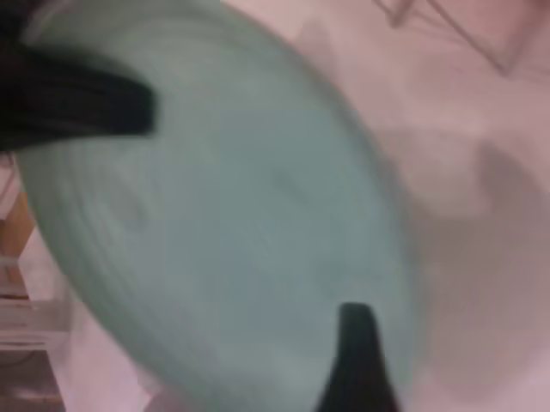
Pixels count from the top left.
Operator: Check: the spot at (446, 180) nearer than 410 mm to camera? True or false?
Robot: True
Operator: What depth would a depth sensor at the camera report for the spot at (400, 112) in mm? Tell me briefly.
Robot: About 322 mm.
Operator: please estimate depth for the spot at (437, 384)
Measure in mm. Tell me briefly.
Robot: The depth is 275 mm.
